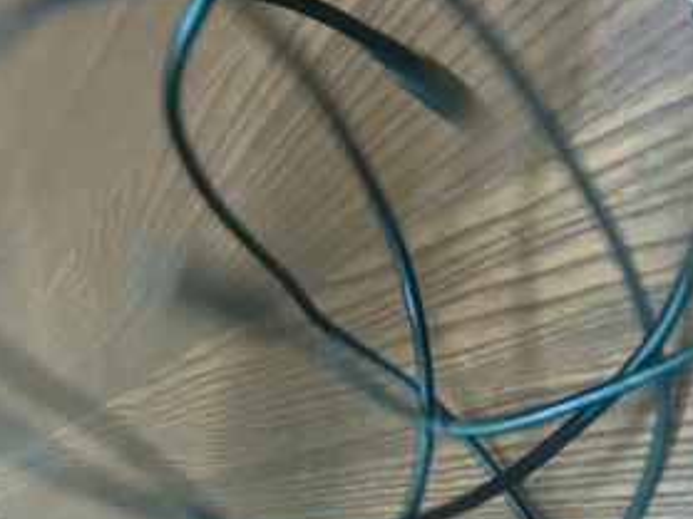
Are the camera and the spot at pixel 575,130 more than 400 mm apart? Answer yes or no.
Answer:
No.
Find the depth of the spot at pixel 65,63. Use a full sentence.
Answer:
The distance from the camera to the spot at pixel 65,63 is 587 mm.
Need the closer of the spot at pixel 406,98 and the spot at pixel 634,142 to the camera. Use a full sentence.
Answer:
Of the spot at pixel 406,98 and the spot at pixel 634,142, the one in front from the camera's view is the spot at pixel 634,142.
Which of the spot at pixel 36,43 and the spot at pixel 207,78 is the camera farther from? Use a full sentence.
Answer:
Ranking the spot at pixel 36,43 and the spot at pixel 207,78 by depth, the farther comes out as the spot at pixel 36,43.
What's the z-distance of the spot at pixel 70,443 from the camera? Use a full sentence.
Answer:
The scene depth at the spot at pixel 70,443 is 673 mm.
